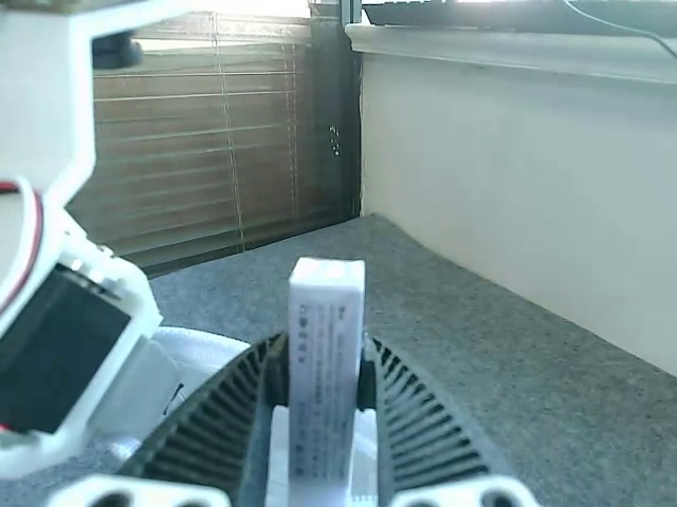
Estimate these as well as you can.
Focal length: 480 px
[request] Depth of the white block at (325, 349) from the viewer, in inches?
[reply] About 4.4 inches
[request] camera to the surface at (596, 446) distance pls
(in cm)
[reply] About 32.5 centimetres
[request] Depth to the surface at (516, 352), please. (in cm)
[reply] About 41.6 centimetres
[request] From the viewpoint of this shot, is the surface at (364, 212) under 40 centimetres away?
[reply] No
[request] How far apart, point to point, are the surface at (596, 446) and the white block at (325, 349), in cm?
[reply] About 29.5 centimetres
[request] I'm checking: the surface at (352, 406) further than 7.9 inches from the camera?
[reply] No
